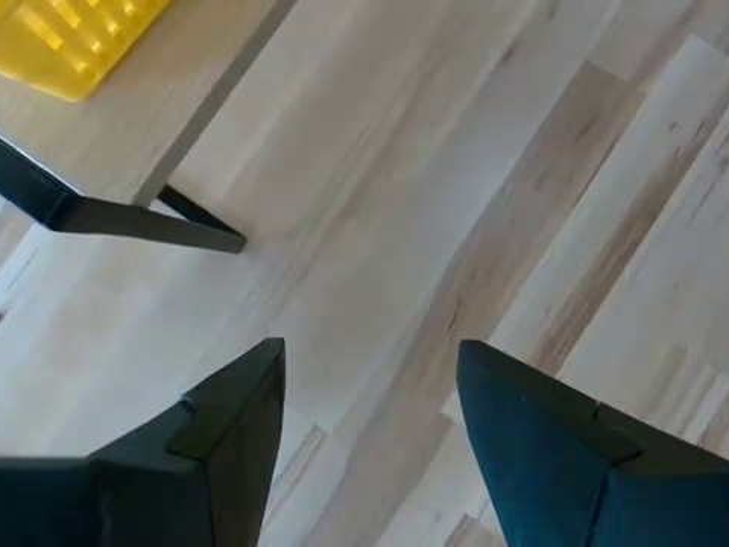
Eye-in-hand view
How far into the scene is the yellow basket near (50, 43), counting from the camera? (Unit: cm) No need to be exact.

12 cm

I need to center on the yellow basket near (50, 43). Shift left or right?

left

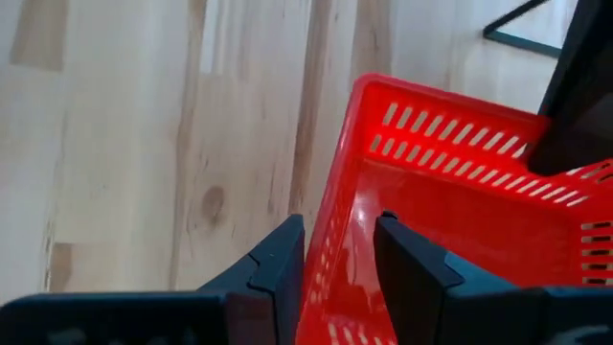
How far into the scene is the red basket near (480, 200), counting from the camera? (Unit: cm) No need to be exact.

19 cm

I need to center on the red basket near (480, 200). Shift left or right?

right

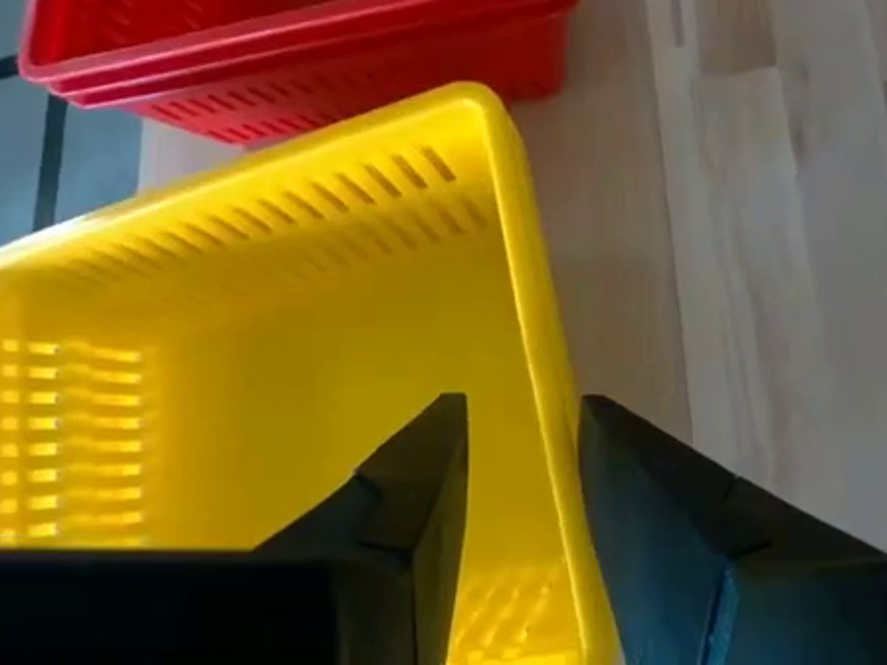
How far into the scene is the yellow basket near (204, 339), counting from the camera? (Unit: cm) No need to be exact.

24 cm

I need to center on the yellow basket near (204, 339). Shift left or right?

left

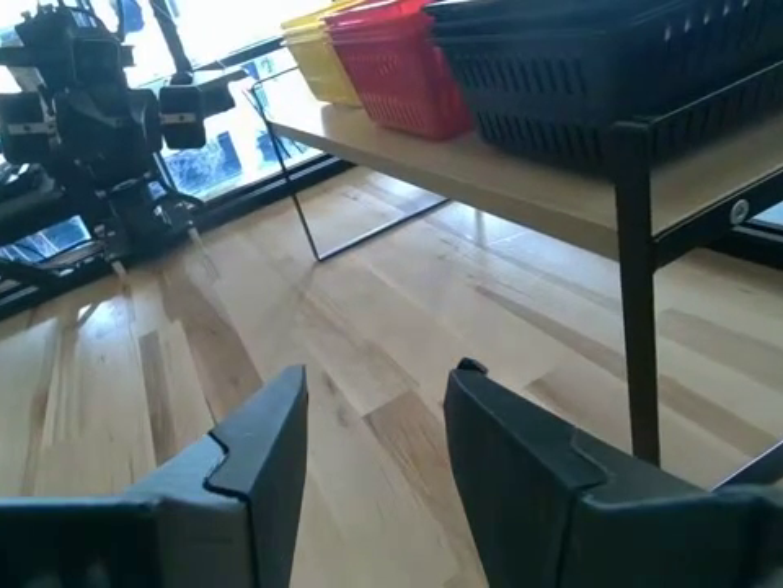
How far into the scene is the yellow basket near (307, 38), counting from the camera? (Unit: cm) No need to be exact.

43 cm

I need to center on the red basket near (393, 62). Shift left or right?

right

